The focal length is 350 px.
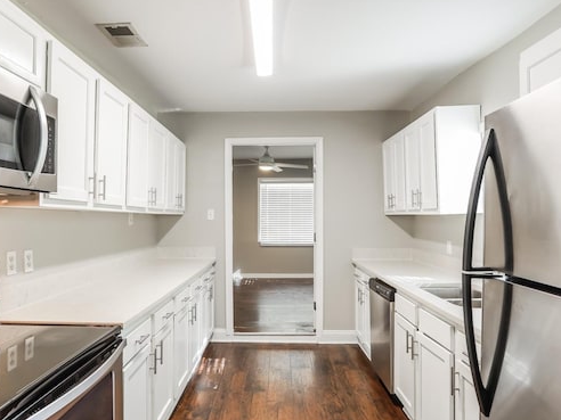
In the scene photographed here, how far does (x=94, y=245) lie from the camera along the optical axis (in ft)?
8.04

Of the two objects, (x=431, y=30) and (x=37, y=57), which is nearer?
(x=37, y=57)

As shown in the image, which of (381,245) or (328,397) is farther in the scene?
(381,245)

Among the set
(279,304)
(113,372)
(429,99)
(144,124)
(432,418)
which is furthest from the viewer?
(279,304)

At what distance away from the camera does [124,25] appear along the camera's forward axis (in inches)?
83.5

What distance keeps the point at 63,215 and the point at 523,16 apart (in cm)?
301

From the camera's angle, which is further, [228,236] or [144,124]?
[228,236]

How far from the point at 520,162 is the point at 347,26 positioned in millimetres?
1530

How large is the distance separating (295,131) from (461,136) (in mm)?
1798

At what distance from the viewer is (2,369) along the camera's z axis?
103 centimetres

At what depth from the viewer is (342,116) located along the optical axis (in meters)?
4.05

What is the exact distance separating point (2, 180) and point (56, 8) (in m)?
1.32

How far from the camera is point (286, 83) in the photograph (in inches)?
124

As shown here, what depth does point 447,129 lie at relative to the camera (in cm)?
271

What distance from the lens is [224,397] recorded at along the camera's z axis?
267 centimetres

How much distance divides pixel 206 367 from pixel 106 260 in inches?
55.1

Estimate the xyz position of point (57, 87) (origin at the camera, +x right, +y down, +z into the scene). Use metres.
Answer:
(-1.02, -0.56, 1.55)

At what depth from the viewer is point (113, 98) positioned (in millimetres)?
2123

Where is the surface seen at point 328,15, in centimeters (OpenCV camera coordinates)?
(28, -114, 210)

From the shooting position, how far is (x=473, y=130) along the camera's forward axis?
2.71 m

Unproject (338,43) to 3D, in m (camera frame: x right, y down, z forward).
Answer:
(0.39, -1.13, 2.45)

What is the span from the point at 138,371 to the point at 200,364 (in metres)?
1.67

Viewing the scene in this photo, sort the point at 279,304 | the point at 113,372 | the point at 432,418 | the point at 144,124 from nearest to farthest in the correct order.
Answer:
the point at 113,372, the point at 432,418, the point at 144,124, the point at 279,304
